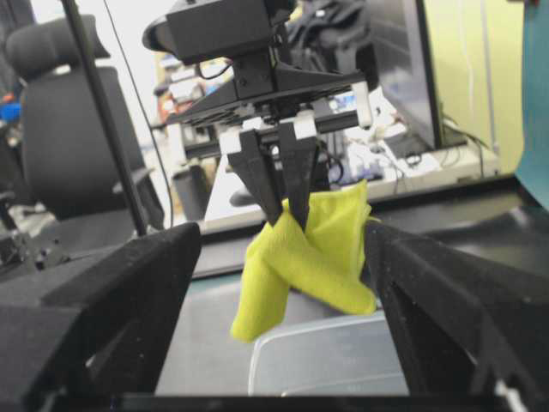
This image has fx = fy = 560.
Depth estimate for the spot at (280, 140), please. 0.385 m
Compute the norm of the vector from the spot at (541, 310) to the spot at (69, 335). 0.070 m
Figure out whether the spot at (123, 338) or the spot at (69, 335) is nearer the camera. the spot at (69, 335)
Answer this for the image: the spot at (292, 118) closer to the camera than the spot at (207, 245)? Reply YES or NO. YES
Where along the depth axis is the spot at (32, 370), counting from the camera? 0.080 m
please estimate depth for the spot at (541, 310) 0.083 m
